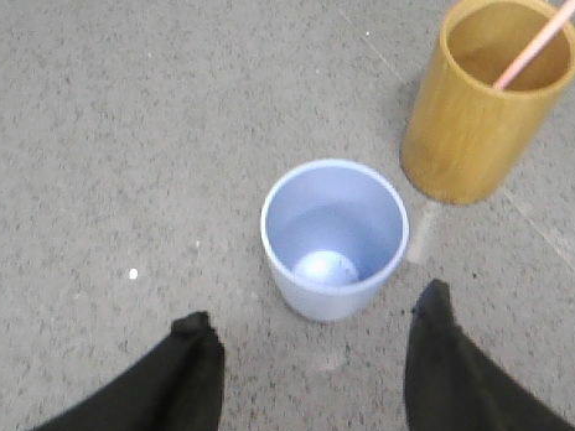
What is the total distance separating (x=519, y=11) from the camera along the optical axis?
1.179 feet

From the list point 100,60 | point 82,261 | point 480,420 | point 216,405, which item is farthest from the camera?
point 100,60

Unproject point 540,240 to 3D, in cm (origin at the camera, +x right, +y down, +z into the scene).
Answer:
(18.2, 1.8, 42.7)

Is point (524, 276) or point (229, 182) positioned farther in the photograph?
point (229, 182)

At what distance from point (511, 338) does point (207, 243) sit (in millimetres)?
216

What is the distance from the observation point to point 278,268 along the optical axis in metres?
0.303

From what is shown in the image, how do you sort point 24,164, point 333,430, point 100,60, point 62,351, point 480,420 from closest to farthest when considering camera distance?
point 480,420 < point 333,430 < point 62,351 < point 24,164 < point 100,60

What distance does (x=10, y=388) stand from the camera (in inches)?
15.35

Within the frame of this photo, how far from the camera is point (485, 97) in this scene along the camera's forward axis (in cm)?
32.8

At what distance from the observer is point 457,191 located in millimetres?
419

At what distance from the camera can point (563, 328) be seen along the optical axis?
15.72 inches

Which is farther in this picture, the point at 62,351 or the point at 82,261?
the point at 82,261

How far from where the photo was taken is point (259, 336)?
1.315 ft

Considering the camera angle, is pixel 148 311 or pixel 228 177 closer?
pixel 148 311

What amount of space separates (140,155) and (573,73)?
299mm

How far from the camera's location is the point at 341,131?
0.467 metres

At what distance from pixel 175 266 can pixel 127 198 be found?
0.213ft

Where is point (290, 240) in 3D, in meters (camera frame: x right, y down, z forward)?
(0.002, 0.016, 0.385)

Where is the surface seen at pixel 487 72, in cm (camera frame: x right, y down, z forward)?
(13.8, -9.9, 41.2)

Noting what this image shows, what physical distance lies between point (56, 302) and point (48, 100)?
16.4cm

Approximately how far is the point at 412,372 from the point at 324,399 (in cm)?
27.5

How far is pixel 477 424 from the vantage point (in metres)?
0.085

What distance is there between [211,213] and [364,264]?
0.118m
